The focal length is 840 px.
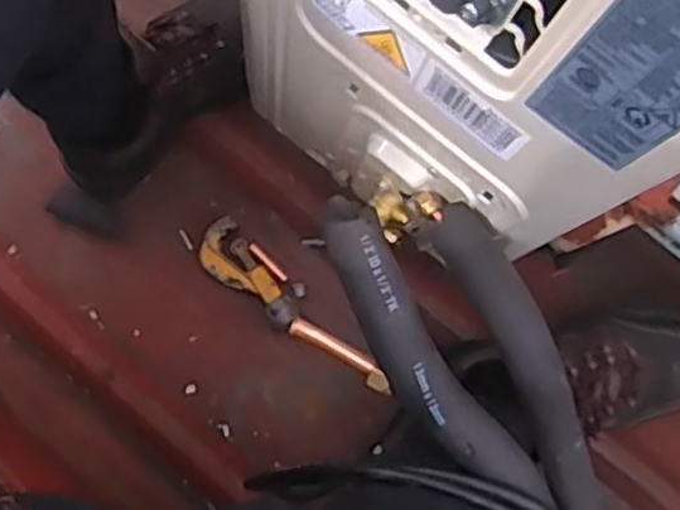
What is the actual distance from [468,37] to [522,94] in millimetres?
38

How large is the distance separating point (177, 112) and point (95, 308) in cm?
22.2

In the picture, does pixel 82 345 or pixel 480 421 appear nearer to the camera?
pixel 480 421

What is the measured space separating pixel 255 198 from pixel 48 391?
0.292m

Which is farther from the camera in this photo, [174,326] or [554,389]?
[174,326]

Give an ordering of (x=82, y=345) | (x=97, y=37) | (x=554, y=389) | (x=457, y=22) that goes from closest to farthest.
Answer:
(x=457, y=22) → (x=554, y=389) → (x=97, y=37) → (x=82, y=345)

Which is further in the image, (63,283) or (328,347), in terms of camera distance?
(63,283)

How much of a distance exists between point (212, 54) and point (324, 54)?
35.1 cm

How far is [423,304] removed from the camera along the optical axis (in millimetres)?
864

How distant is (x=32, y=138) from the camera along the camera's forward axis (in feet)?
3.039

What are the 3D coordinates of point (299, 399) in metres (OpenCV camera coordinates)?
(-0.042, 0.149, 0.865)

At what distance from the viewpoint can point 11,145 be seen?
0.921 m

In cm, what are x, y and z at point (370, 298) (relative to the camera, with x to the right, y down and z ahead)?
(1.9, 2.8, 53.9)

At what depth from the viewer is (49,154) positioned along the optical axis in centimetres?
92.1

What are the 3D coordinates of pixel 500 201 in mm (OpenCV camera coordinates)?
(98, -33, 519)

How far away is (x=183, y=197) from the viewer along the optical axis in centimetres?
90.0

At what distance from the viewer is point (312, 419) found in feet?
2.819

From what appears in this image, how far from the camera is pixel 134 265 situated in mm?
888

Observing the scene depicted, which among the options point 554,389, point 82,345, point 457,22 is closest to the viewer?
point 457,22

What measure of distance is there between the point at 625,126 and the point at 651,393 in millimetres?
482

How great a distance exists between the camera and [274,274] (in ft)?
2.865

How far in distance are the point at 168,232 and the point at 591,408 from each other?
0.462 metres

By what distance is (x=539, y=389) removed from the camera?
0.549 metres
